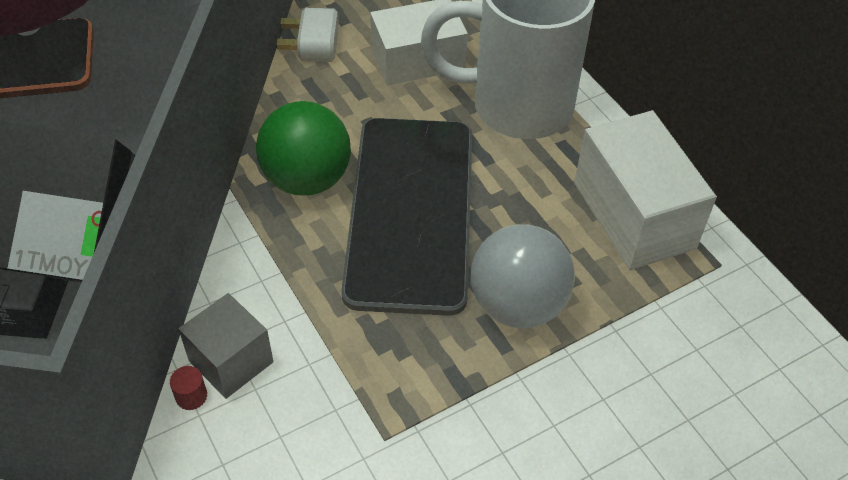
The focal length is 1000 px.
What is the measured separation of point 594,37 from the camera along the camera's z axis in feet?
4.091

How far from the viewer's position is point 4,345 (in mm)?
543

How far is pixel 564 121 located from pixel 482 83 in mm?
60

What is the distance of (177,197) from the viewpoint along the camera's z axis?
52.0 centimetres

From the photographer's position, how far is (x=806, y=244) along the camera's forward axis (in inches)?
41.09

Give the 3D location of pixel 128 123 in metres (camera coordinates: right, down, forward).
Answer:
(-0.192, -0.076, 0.648)

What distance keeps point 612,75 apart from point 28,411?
0.950 metres

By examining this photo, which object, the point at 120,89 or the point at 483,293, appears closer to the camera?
the point at 483,293

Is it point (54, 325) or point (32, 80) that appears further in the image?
point (32, 80)

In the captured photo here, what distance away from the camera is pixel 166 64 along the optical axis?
26.88 inches

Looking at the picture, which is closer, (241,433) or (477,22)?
(241,433)

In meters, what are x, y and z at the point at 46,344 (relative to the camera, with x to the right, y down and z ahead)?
(-0.206, 0.057, 0.544)

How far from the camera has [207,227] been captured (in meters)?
0.581

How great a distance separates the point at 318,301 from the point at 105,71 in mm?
242

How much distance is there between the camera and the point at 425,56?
638 mm

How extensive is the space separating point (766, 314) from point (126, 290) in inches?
13.81

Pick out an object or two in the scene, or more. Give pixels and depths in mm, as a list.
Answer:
- block (405,41): 657 mm
- cube (227,345): 513 mm

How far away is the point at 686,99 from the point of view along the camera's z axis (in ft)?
3.705
